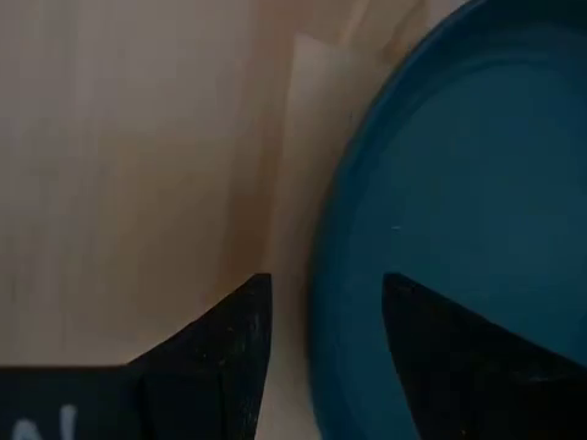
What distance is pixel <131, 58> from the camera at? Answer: ~10.2 centimeters.
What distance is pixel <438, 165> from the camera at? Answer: ~13.9 centimeters.
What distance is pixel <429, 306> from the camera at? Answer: ~8.2 centimeters.
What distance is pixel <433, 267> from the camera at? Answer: ~14.3 centimeters.
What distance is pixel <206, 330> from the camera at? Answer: ~7.1 centimeters.
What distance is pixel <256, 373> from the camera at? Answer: ~8.6 centimeters.
